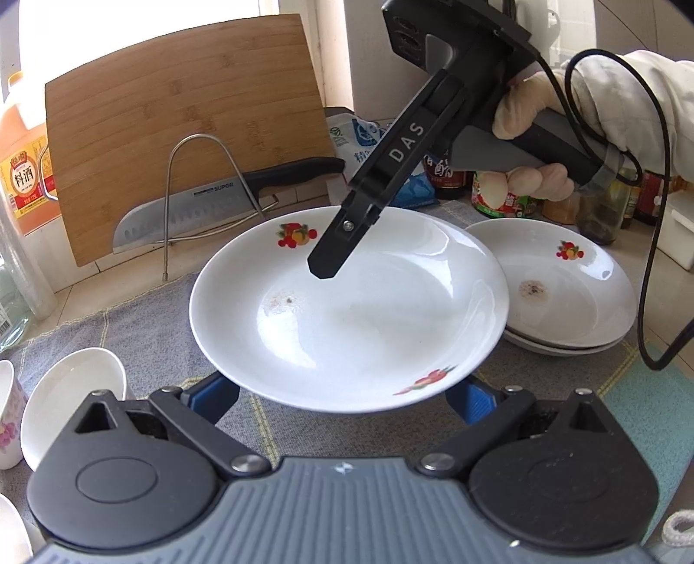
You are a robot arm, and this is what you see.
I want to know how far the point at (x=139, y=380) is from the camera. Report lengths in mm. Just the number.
229
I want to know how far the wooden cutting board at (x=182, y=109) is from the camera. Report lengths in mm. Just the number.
300
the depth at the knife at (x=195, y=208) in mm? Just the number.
334
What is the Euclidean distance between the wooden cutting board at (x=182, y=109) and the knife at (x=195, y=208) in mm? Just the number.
125
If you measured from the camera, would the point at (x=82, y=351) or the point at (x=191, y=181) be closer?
point at (x=82, y=351)
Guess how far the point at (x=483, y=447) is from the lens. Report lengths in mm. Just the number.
63
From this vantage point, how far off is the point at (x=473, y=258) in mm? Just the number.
182
